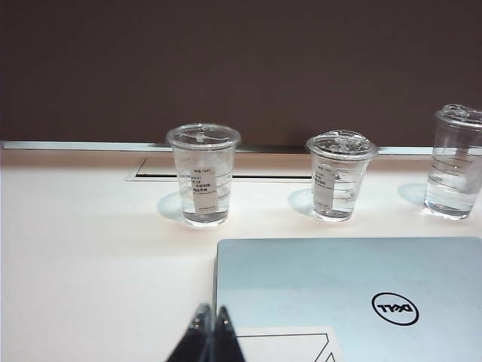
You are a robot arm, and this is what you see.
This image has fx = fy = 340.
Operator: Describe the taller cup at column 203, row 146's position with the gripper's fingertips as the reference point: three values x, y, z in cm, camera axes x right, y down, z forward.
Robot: (-4.4, -8.1, 31.9)
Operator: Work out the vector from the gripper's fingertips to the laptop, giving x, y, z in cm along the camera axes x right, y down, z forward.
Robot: (15.0, 7.4, 23.2)
